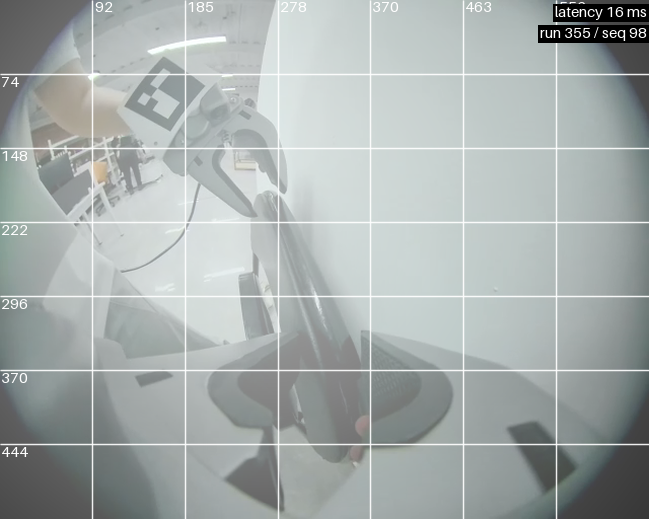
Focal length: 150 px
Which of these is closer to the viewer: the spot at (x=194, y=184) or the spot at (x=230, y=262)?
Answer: The spot at (x=230, y=262)
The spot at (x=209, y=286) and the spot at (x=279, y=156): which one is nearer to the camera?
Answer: The spot at (x=279, y=156)
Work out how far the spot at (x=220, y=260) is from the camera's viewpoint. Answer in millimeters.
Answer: 1207 mm
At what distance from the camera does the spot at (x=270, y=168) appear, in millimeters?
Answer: 162 mm
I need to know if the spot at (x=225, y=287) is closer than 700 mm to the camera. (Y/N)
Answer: N
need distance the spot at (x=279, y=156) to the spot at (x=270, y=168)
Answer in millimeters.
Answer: 18 mm
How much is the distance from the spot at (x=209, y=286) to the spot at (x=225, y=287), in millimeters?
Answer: 140 mm
